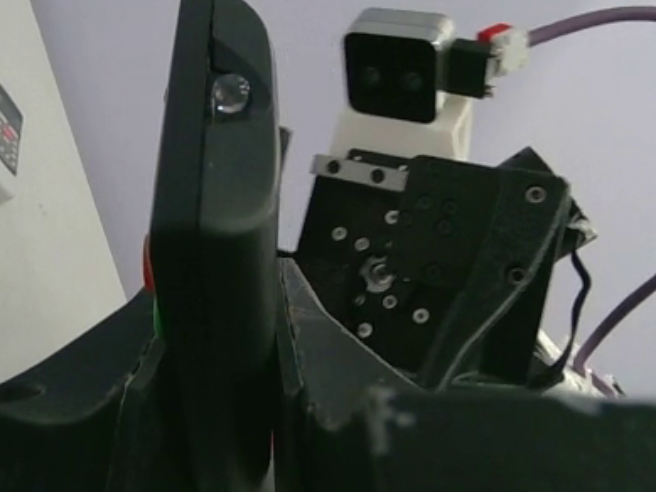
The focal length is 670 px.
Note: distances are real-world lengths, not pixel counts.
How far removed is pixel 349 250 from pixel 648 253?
70.3cm

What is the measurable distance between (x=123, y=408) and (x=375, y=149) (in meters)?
0.244

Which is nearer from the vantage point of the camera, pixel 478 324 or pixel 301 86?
pixel 478 324

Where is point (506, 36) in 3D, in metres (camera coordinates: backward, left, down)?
(-0.288, -0.077, -0.091)

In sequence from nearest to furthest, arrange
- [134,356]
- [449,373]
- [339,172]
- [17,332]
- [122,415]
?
[122,415]
[134,356]
[449,373]
[339,172]
[17,332]

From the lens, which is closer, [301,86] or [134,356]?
[134,356]

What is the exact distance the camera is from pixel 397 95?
28.5 cm

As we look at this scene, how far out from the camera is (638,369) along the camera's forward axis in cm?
88.6

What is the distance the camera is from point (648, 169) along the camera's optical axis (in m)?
0.878

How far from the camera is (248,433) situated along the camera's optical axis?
0.306ft

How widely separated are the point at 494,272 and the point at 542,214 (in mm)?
28

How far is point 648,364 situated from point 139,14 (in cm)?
81.2

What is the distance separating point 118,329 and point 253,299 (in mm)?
29

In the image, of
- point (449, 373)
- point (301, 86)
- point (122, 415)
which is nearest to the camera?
point (122, 415)

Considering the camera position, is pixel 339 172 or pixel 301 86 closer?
pixel 339 172

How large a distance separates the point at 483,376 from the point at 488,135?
675 mm

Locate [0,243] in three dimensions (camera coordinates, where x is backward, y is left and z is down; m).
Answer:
(-0.535, 0.276, -0.001)

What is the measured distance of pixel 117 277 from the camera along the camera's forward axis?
82.8 cm

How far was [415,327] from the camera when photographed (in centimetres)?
26.9

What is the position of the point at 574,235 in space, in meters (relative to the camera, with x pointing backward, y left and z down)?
(-0.323, -0.114, -0.006)

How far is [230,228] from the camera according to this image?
0.239 ft

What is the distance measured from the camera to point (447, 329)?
0.218 metres

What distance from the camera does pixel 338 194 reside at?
11.54 inches
